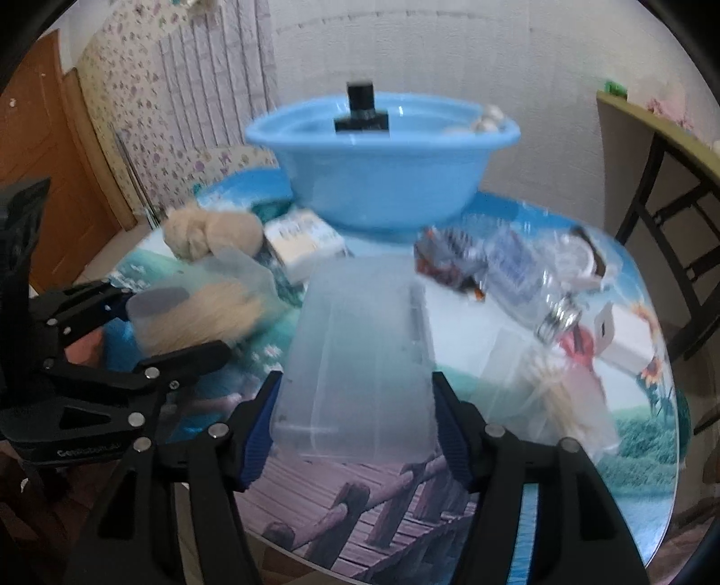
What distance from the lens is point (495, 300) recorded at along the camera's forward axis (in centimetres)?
17.3

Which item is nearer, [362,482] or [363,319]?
[362,482]

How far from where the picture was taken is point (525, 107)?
45.7 centimetres

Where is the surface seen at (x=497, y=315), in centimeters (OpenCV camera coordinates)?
(9.2, 0.8, 16.6)

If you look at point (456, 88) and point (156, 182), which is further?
point (156, 182)

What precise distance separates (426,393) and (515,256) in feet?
0.373

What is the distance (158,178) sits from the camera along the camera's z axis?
1.128 m

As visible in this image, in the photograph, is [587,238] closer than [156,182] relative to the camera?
Yes

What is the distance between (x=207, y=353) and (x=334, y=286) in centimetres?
8.1

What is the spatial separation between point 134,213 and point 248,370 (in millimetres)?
2181

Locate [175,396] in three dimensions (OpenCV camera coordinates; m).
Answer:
(-0.114, 0.058, 0.138)

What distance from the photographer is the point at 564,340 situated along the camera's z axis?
14.7cm

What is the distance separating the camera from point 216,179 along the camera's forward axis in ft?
3.348

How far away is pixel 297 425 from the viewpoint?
0.291 feet

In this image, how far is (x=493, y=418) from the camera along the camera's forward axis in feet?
0.394

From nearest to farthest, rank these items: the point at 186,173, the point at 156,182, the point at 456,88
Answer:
the point at 456,88, the point at 186,173, the point at 156,182

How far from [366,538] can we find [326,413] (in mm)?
67

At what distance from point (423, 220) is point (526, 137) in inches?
24.01

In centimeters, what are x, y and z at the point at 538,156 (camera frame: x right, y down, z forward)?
(48.2, -39.0, 53.8)

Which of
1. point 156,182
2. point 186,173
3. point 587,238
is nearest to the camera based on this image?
point 587,238

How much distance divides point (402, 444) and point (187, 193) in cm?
152.1

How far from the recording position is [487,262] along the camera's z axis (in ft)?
0.529

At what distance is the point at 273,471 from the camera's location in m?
0.112
